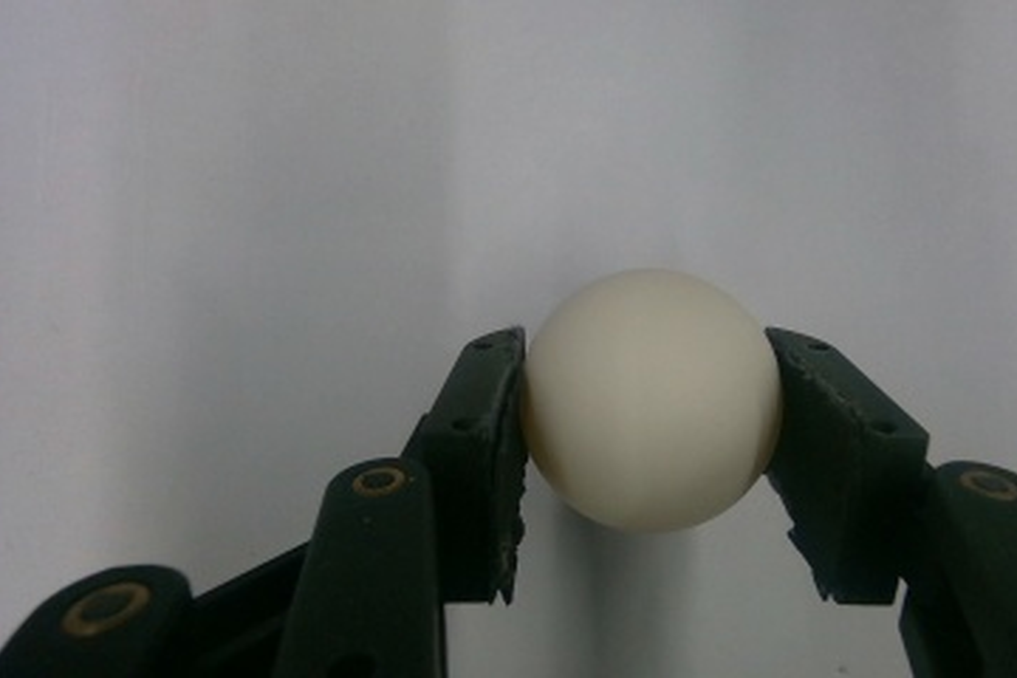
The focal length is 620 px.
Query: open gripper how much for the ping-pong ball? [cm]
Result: 3.4
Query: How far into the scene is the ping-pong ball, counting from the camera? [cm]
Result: 7.2
